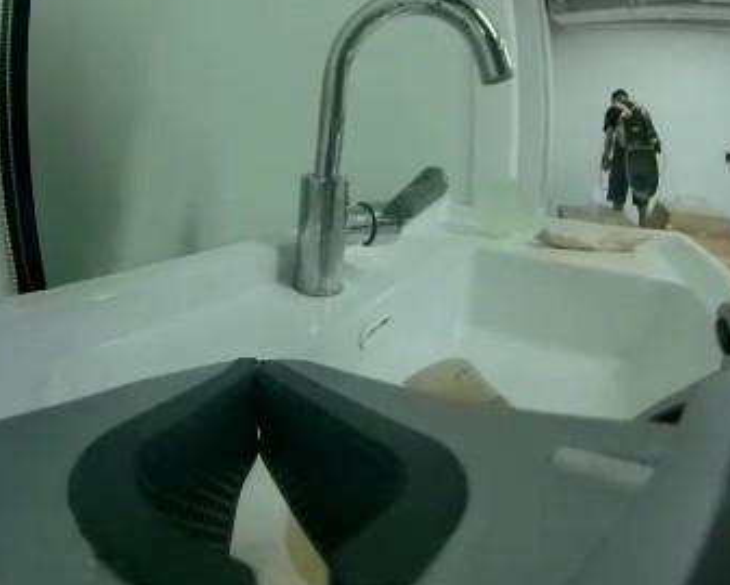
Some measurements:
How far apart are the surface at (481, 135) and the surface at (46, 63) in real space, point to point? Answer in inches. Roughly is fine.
59 in
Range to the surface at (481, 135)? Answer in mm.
1333 mm
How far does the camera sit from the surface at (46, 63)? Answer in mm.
162 mm
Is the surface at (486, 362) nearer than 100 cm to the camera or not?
Yes
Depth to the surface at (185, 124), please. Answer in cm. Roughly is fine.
32 cm
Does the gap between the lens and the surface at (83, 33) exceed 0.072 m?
Yes
